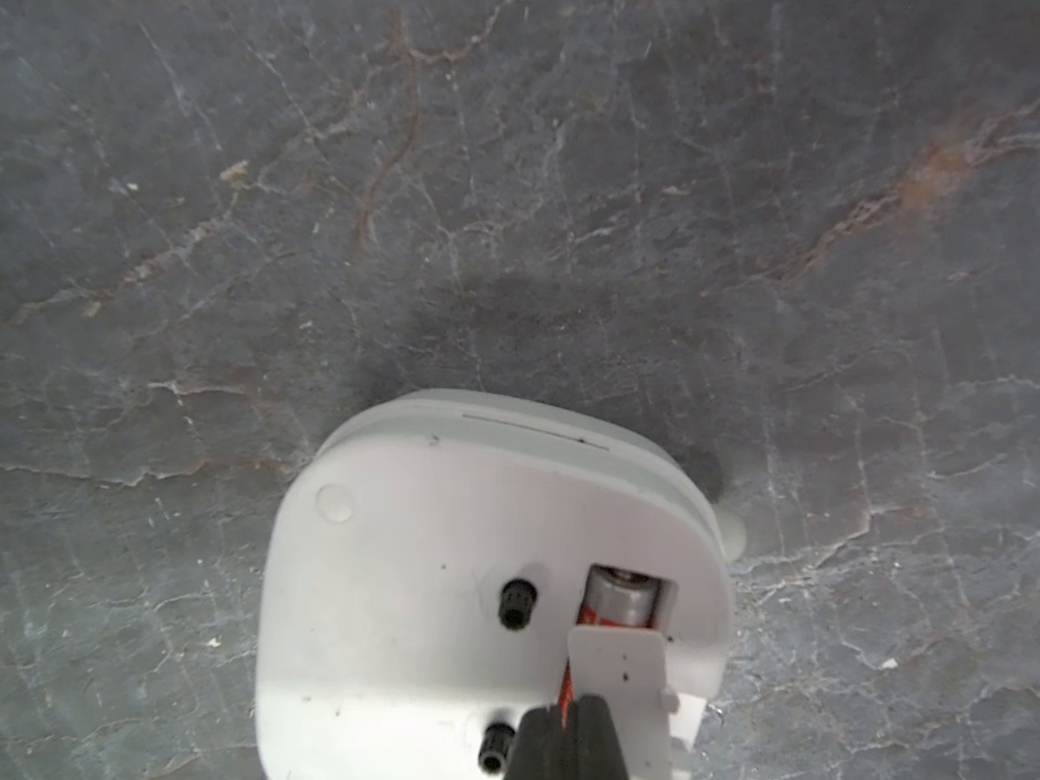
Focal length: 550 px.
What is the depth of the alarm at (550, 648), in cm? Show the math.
Actual size ≈ 8.7 cm
Opposite edges: (262, 595), (722, 681)
Size in pixels = √((722 − 262)² + (681 − 595)²) = 468 px
Depth = focal length × actual size / size in pixels = 550 × 8.7 / 468 = 10.2 cm
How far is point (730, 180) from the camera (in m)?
0.119
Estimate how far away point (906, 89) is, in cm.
11.4
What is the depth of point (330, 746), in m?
0.109
